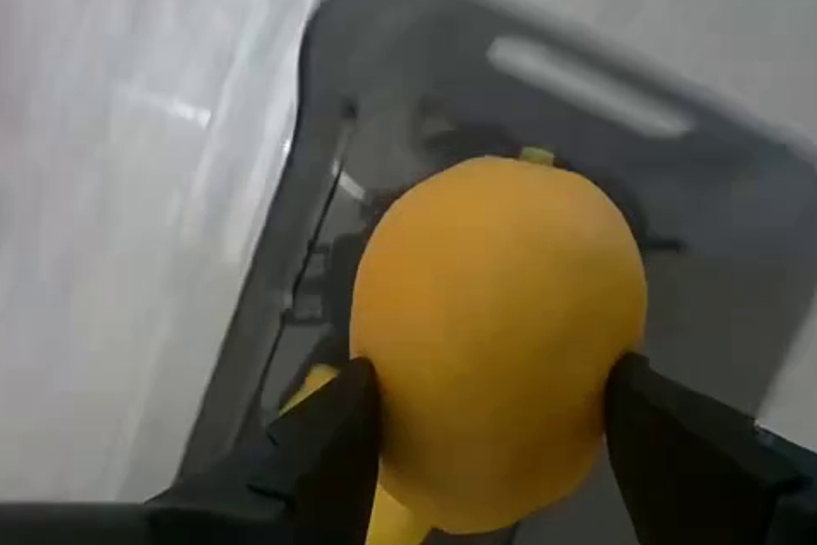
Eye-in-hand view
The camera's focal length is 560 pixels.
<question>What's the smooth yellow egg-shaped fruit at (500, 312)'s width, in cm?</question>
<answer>roughly 4.8 cm</answer>
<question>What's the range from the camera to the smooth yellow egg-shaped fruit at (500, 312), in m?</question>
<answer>roughly 0.090 m</answer>
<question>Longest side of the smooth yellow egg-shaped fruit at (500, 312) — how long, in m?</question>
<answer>roughly 0.069 m</answer>
